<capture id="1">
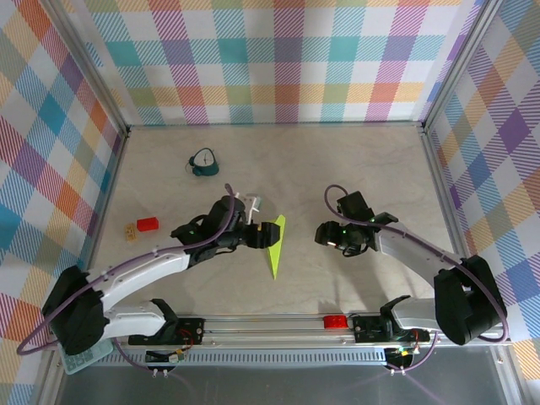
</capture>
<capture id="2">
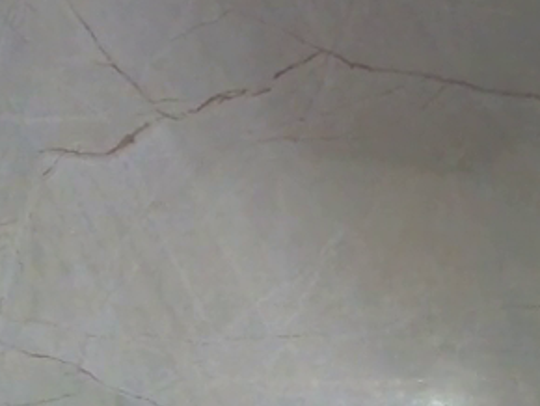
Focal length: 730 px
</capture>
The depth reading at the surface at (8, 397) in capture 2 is 7 inches.
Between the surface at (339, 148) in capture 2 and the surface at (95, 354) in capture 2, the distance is 3 inches.
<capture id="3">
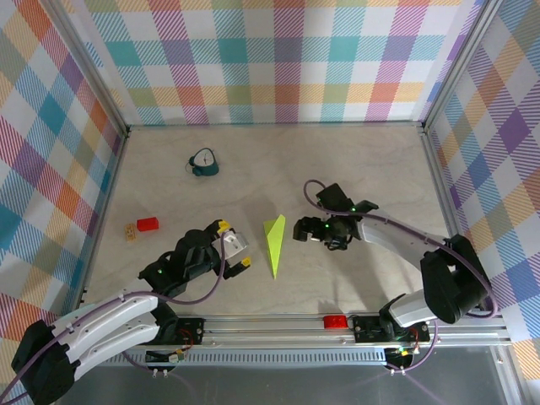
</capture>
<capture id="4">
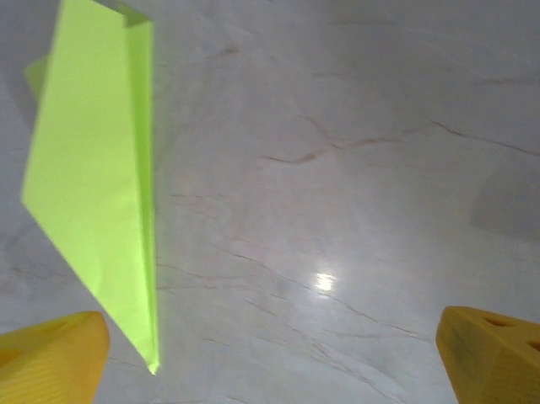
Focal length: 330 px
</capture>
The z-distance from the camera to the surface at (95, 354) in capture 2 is 7 inches.
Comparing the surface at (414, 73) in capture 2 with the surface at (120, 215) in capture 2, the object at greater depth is the surface at (120, 215) in capture 2.
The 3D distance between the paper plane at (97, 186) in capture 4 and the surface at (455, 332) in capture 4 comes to 6 inches.
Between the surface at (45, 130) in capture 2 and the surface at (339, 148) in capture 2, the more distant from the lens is the surface at (45, 130) in capture 2.
